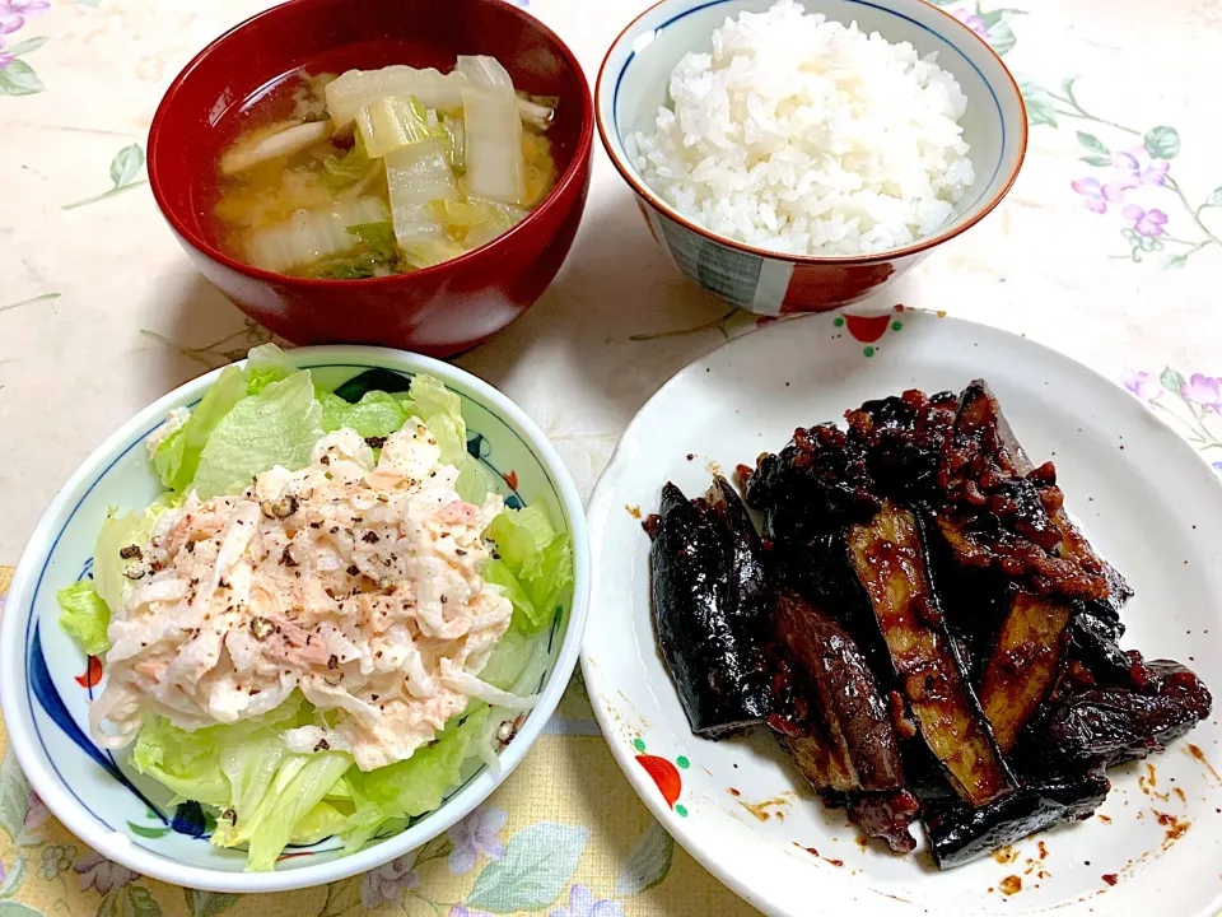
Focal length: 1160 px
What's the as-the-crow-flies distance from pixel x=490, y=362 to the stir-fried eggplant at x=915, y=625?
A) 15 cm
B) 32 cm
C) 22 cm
A
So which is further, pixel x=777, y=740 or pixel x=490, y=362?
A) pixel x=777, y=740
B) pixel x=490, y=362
B
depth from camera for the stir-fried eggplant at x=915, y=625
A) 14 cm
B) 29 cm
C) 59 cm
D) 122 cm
B
